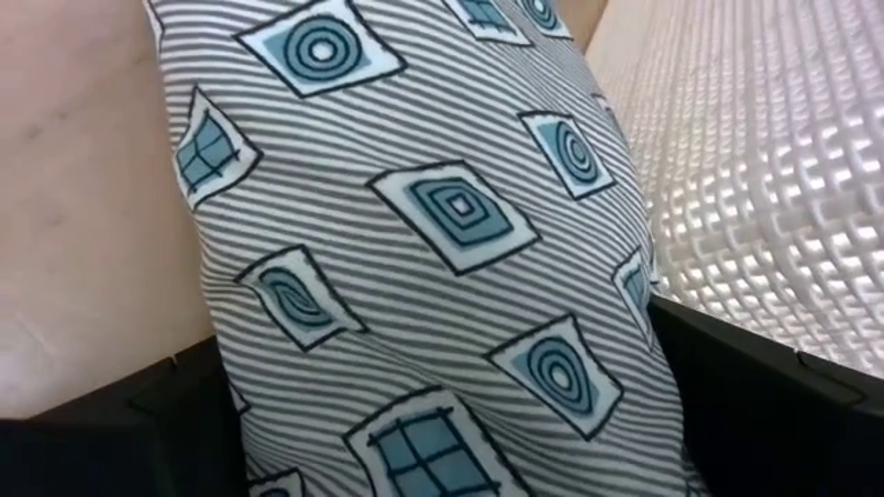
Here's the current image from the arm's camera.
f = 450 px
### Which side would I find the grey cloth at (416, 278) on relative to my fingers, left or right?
Left.

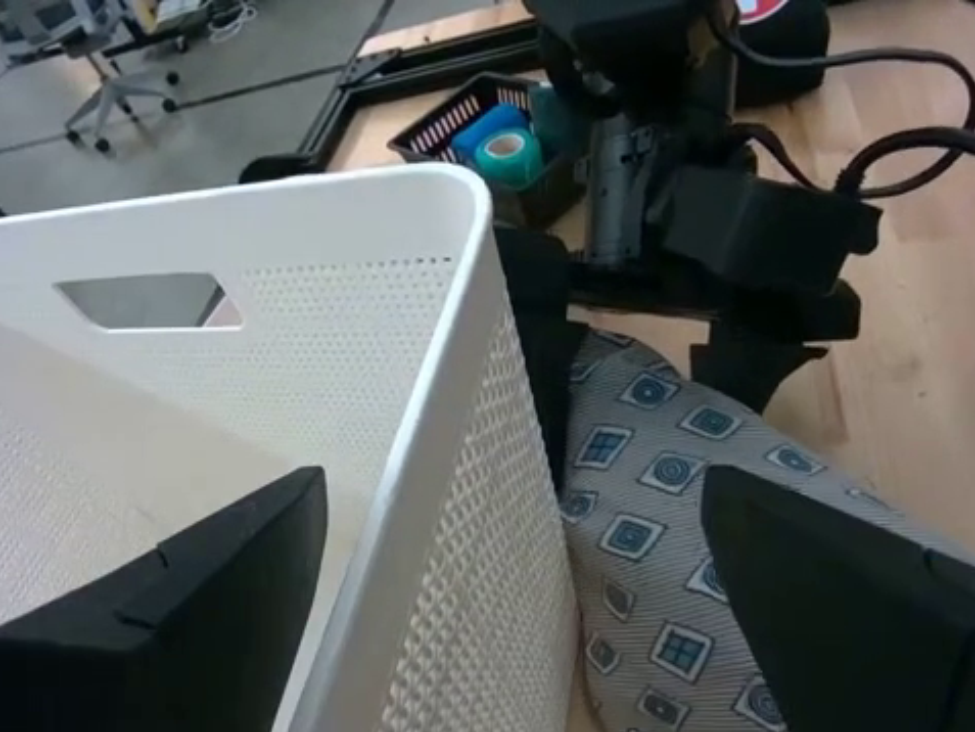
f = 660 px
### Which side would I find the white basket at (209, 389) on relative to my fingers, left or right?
Left.

